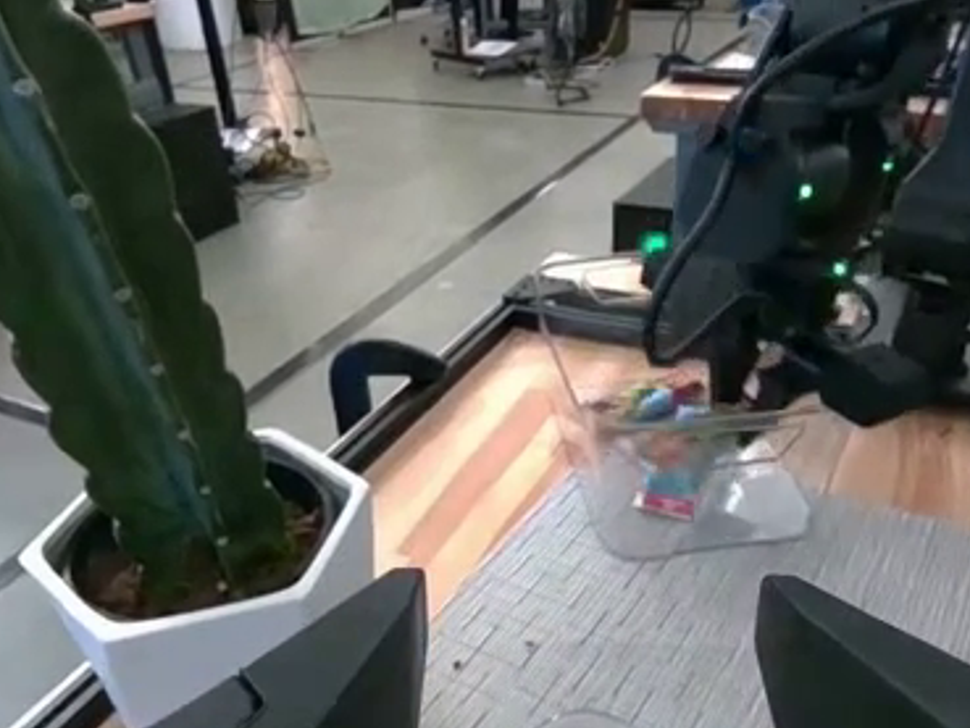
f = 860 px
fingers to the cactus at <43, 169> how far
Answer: 23.4 cm
